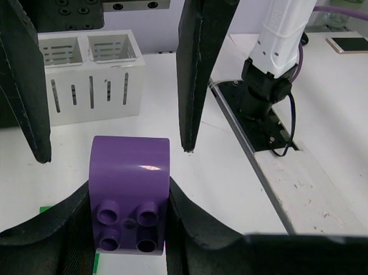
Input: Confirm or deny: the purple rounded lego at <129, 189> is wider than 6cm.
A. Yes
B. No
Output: B. No
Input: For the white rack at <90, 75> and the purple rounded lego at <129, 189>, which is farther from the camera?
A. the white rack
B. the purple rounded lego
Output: A. the white rack
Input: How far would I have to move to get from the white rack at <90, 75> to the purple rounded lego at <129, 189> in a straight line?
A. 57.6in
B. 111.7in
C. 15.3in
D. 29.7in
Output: C. 15.3in
